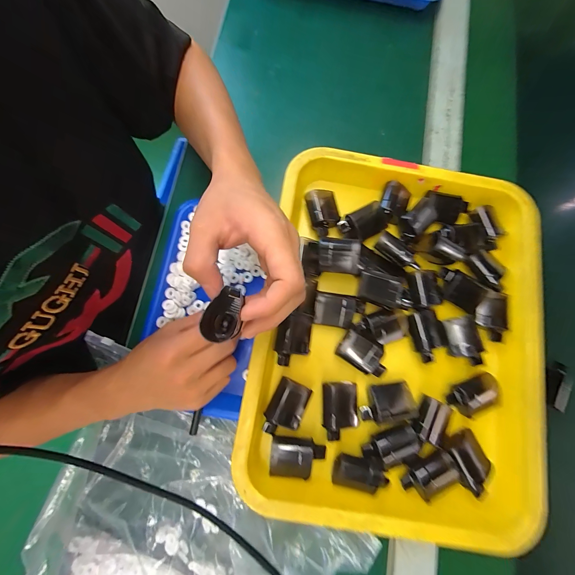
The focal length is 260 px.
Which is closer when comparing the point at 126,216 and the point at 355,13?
the point at 126,216

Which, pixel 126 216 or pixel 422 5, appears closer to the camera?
pixel 126 216

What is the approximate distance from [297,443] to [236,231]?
0.218 meters

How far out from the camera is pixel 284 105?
1.503ft

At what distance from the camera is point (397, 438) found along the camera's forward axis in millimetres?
262

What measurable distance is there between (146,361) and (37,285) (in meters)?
0.118

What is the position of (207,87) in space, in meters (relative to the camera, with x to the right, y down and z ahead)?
(-0.082, -0.206, 0.262)

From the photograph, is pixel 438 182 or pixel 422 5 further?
pixel 422 5

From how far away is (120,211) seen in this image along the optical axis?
0.273 m

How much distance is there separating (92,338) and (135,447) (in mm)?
136

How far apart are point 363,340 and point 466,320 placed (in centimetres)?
12.1

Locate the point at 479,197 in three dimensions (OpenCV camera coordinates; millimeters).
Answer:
(236, -110, 307)

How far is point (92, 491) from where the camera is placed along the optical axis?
295 mm

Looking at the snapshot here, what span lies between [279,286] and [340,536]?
260mm

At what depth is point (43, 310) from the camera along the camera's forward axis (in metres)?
0.255

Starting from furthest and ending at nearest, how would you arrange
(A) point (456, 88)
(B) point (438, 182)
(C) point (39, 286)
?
(A) point (456, 88)
(B) point (438, 182)
(C) point (39, 286)

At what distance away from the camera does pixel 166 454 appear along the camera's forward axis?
285 millimetres

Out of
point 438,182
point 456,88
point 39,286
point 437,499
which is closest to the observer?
point 39,286

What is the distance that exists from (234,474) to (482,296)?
12.58 inches

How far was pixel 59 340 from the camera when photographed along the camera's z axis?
29.8cm

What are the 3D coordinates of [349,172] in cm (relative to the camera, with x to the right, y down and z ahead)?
(7.7, -14.2, 31.1)

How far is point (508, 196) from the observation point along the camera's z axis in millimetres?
300

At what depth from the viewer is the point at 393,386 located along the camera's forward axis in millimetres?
272
